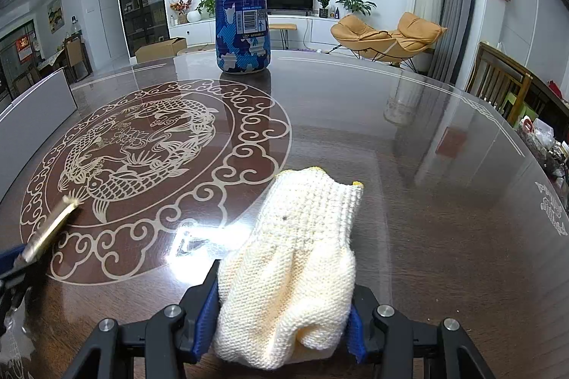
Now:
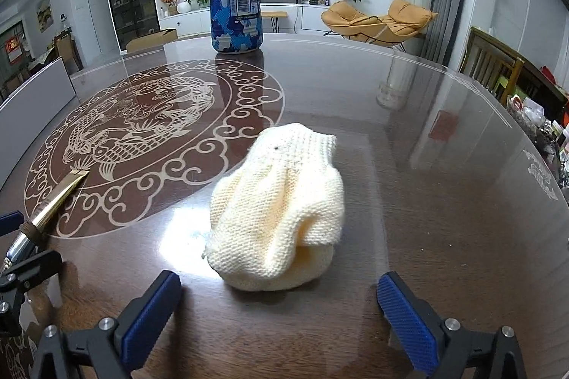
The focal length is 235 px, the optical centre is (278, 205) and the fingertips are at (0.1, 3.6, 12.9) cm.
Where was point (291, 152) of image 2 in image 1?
[302, 224]
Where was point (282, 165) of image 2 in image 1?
[288, 247]
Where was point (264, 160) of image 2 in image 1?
[268, 238]
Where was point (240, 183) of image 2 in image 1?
[240, 271]
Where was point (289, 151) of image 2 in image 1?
[300, 222]
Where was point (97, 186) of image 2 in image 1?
[90, 227]
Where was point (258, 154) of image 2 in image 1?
[263, 227]
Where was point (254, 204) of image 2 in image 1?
[253, 299]
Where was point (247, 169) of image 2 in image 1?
[249, 251]
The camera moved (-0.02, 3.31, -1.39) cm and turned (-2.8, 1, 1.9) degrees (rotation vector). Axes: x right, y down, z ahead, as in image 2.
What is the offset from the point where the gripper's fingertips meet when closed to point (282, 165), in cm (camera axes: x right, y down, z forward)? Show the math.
Same point in image 1: (288, 247)
Lens distortion: small
Corrected for the turn = (288, 247) rotated by (2.8, -1, -1.9) degrees = (285, 235)
Shift in y = 235 - 165 = 70 px
Pixels from centre = 235 - 205 = 30 px
Depth = (focal length * move down - pixels from centre * move ahead) / shift = (235 * 3.31 - 30 * (-1.39)) / 70 = (777.85 - (-41.7)) / 70 = 819.55 / 70 = 11.7 cm
Right of the camera = (x - centre x) * depth / focal length = (282 - 278) * 11.7 / 235 = 0.2 cm
Down from the camera = (y - centre y) * depth / focal length = (165 - 205) * 11.7 / 235 = -2.0 cm
From the fingertips = (right, down, depth) - fingertips = (0.2, -2.0, 11.7) - (0.1, 3.6, 12.9) = (0.1, -5.6, -1.2) cm
Would the fingertips close on that exact spot? no
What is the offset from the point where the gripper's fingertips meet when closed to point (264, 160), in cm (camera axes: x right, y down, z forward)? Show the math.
Same point in image 1: (268, 238)
Lens distortion: small
Corrected for the turn = (268, 238) rotated by (2.8, -1, -1.9) degrees = (265, 227)
Shift in y = 227 - 160 = 67 px
Pixels from centre = 227 - 205 = 22 px
Depth = (focal length * move down - pixels from centre * move ahead) / shift = (235 * 3.31 - 22 * (-1.39)) / 67 = (777.85 - (-30.58)) / 67 = 808.43 / 67 = 12.1 cm
Right of the camera = (x - centre x) * depth / focal length = (264 - 278) * 12.1 / 235 = -0.7 cm
Down from the camera = (y - centre y) * depth / focal length = (160 - 205) * 12.1 / 235 = -2.3 cm
From the fingertips = (right, down, depth) - fingertips = (-0.7, -2.3, 12.1) - (0.1, 3.6, 12.9) = (-0.8, -5.9, -0.8) cm
Would the fingertips close on that exact spot? no
